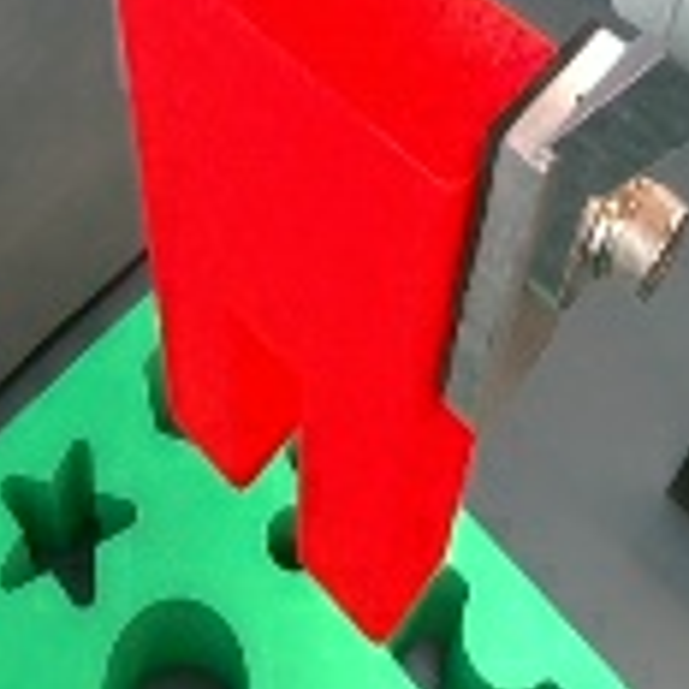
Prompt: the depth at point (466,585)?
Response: ~0.360 metres.

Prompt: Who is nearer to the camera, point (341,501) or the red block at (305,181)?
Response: The red block at (305,181).

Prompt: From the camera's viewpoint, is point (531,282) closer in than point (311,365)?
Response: Yes.

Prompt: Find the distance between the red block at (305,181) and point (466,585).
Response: ~0.249 metres.

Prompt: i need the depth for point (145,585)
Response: ~0.344 metres.

